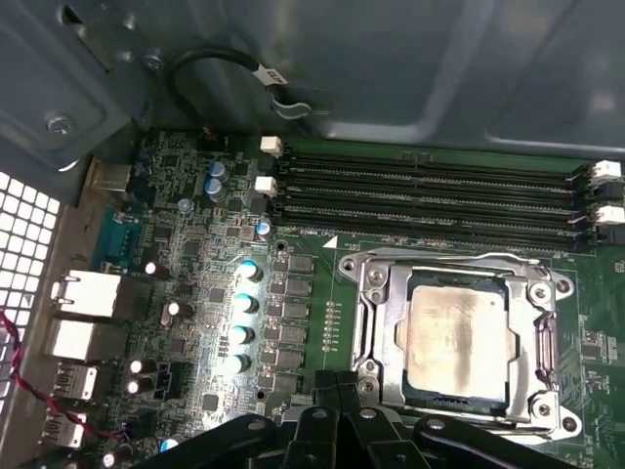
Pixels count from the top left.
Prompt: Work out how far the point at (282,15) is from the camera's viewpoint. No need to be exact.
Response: Approximately 13cm.

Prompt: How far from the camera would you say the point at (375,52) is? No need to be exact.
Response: Approximately 14cm.

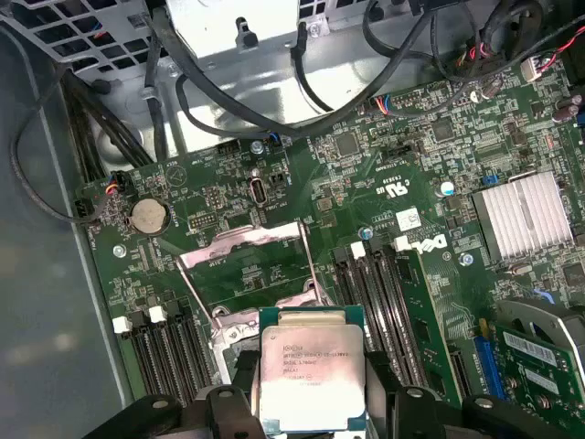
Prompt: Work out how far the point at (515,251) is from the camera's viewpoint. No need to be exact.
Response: Approximately 20cm.

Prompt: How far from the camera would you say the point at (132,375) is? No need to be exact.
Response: Approximately 21cm.

